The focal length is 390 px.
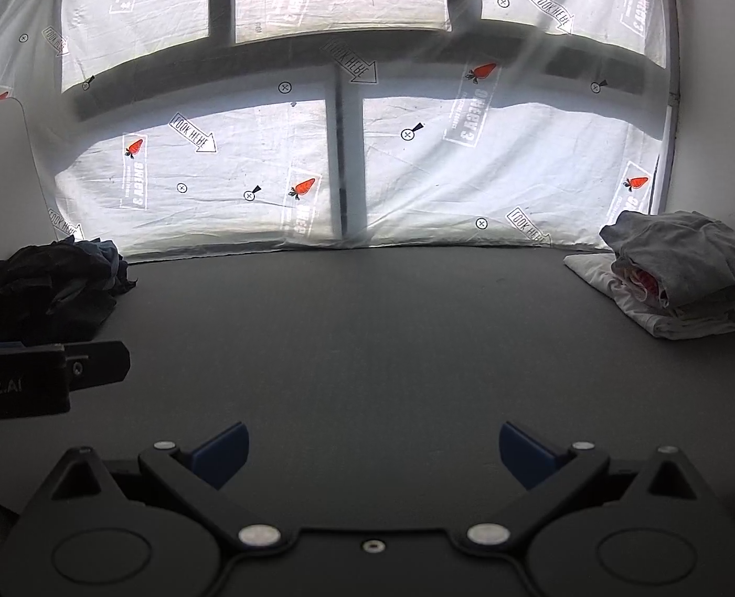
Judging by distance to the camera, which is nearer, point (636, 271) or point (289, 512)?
point (289, 512)

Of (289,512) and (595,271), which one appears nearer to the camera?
(289,512)

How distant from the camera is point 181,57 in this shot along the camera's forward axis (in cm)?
72.4

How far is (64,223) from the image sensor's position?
84.5 centimetres

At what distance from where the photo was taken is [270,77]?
2.472ft

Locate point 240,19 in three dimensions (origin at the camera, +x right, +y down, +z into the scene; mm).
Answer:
(-291, -641, 691)

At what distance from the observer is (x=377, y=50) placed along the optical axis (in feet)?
2.359

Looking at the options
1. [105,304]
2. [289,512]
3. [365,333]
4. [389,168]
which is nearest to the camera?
[289,512]

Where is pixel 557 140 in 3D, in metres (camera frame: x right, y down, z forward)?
(0.444, -0.383, 0.794)

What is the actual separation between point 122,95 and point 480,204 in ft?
3.121

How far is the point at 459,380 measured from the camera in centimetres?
47.5

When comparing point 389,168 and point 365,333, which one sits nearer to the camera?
point 365,333

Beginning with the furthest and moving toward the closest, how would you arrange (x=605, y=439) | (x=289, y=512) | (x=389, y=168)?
1. (x=389, y=168)
2. (x=605, y=439)
3. (x=289, y=512)

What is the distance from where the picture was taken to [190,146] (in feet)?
2.745

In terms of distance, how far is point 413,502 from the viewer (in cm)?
32.1

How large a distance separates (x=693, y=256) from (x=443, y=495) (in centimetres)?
58.0

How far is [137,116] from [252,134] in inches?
12.84

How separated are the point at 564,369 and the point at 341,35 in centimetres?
77.5

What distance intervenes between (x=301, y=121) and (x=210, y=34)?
0.328 meters

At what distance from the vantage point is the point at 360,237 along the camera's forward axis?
92.6 cm

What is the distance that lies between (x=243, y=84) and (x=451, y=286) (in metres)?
0.640

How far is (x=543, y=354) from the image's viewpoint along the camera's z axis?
51.6 centimetres

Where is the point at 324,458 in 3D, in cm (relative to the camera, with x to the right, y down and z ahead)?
(-4.4, 16.1, 37.0)
